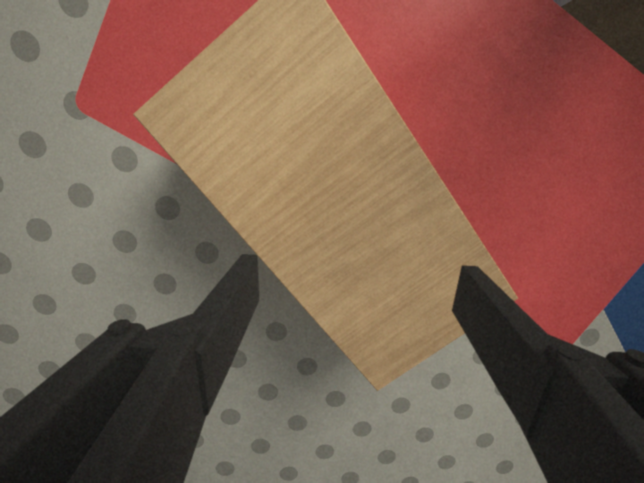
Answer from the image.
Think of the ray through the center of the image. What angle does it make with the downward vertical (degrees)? about 16 degrees
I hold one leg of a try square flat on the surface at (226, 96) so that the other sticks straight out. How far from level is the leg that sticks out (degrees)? about 90 degrees
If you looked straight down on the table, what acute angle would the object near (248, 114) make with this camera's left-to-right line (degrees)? about 52 degrees
